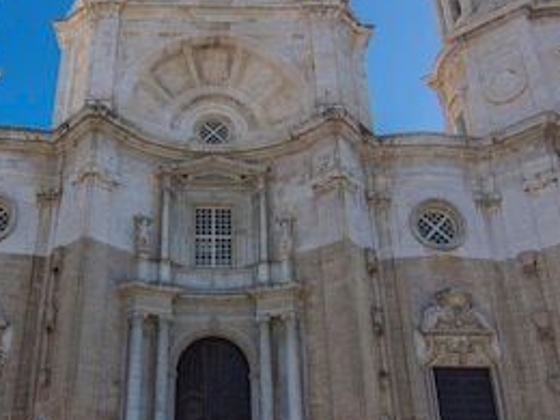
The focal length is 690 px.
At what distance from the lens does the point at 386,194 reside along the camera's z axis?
2647 centimetres

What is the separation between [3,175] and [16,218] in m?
1.85

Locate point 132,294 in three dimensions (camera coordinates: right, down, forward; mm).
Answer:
(-5029, 2825, 23095)

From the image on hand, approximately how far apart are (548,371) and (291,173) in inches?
431

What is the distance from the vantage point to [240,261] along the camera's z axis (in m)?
25.7

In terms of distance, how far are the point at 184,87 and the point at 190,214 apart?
6594 mm

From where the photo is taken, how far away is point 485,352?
24.4 m

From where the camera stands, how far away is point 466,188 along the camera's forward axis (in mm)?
27196

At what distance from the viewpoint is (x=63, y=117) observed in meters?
27.8

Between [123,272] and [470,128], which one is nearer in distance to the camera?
[123,272]

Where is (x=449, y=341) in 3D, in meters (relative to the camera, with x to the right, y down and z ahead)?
(5.67, 4.43, 24.38)

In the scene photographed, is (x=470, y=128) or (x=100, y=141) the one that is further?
(x=470, y=128)

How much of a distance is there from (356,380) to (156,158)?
11.1m

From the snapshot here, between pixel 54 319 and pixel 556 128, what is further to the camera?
pixel 556 128

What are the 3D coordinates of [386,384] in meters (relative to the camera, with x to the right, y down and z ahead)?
(3.33, 5.55, 22.81)

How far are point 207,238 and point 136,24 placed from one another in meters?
9.92

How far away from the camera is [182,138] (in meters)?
28.5

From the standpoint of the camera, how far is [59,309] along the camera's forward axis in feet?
72.3

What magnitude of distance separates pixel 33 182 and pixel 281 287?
10092mm

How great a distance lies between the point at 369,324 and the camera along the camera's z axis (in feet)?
75.4

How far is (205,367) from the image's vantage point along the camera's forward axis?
2409 centimetres
